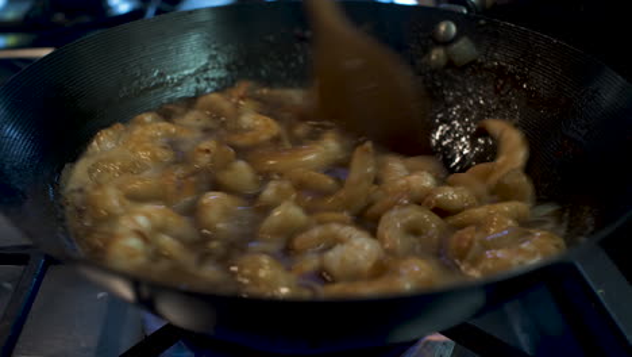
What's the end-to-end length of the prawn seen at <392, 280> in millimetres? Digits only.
51
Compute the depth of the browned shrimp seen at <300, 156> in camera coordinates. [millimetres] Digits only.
478
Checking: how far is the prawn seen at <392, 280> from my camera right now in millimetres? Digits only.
359
